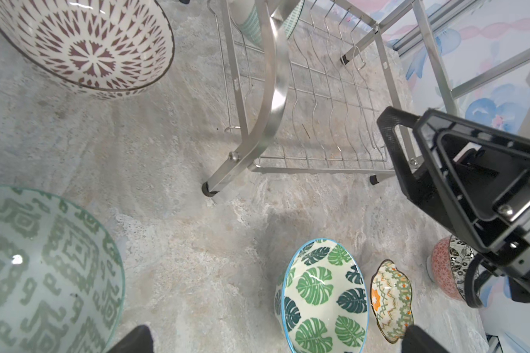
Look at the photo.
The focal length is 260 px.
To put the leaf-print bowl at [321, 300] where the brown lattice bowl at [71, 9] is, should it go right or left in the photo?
left
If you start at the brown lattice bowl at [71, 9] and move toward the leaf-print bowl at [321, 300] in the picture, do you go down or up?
down
